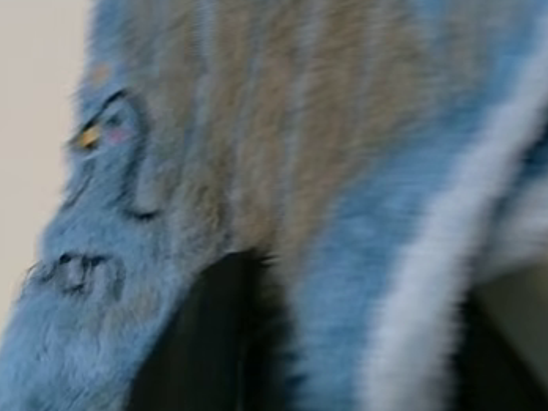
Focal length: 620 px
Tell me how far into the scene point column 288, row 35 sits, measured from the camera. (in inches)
approximately 5.3 in

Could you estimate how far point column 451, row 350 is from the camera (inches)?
approximately 3.7 in

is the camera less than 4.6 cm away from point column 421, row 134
nope

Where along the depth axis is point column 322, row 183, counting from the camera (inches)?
approximately 4.7 in

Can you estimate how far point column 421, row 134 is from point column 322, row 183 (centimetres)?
approximately 2.1 cm

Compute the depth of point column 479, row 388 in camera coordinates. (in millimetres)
approximately 88 mm

